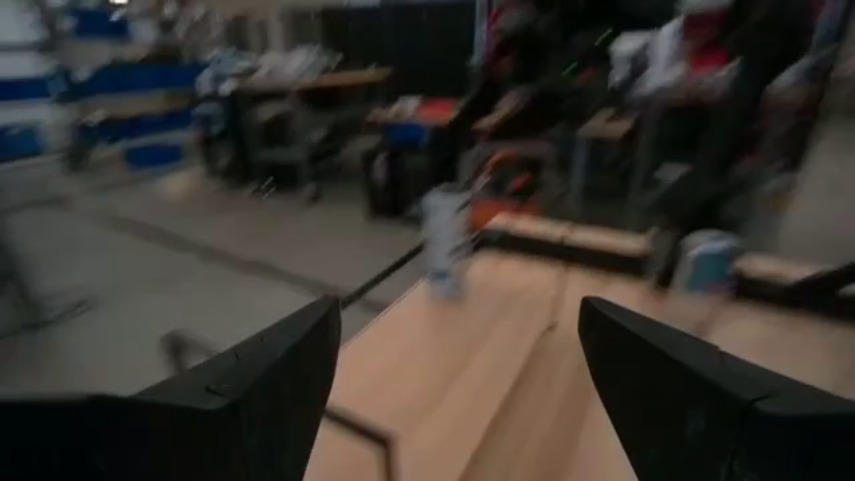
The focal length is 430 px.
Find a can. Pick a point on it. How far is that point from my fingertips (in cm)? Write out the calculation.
Where the fingertips would meet: at (470, 320), depth ≈ 11.0 cm
Can: at (444, 202), depth ≈ 53.9 cm
Forward = object depth - fingertip depth = 53.9 - 11.0 = 42.9 cm
Right of the fingertips ≈ 0.7 cm
Down from the fingertips ≈ -7.2 cm
Total distance = sqrt(forward^2 + right^2 + down^2) = sqrt(42.9^2 + 0.7^2 + (-7.2)^2) = 43.5 cm
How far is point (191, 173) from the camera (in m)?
4.659
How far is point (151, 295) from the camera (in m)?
2.383
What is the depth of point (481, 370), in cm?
47.2
